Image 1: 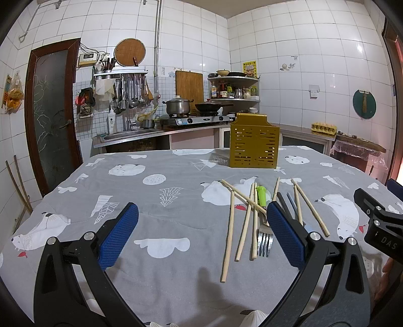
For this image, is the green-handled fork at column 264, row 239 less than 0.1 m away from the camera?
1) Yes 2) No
2)

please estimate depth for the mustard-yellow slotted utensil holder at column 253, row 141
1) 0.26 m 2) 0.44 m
2)

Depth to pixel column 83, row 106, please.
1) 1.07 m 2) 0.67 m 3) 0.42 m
1)

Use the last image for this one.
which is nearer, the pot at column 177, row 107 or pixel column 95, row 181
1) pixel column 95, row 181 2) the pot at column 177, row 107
1)

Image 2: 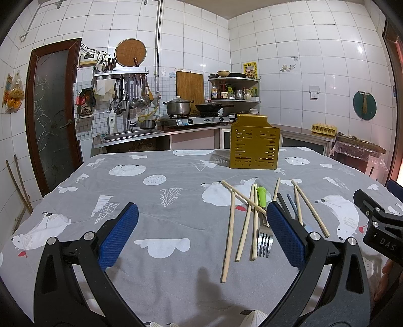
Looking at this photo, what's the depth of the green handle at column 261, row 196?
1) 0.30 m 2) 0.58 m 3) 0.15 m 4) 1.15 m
1)

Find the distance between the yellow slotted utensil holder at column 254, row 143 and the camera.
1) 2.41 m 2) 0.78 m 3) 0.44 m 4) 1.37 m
3)

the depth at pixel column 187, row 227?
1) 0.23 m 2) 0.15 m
1)

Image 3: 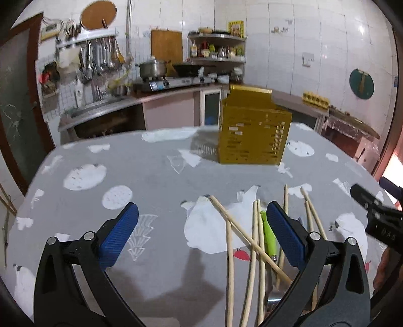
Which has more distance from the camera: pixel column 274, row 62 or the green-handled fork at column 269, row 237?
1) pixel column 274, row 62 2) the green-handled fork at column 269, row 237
1)

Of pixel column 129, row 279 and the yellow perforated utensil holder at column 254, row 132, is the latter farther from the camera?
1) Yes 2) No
1)

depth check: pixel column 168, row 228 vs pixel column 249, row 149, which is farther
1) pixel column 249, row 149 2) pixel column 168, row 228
1)

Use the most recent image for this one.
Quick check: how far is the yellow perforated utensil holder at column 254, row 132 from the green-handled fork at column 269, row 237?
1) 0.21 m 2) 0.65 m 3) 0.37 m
1)

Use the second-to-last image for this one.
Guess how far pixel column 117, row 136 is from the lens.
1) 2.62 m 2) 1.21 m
2)

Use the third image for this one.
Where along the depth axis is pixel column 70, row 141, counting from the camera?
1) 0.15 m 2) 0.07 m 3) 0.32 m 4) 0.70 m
4)

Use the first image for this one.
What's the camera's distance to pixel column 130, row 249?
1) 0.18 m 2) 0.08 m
1)

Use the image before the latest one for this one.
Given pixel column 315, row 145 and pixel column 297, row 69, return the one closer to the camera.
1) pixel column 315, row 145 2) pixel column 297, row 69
1)

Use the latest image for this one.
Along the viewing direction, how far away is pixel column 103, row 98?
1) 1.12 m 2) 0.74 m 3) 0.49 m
1)

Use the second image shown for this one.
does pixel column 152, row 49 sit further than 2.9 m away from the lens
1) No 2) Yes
1)

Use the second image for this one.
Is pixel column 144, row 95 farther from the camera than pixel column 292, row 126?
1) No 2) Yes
1)

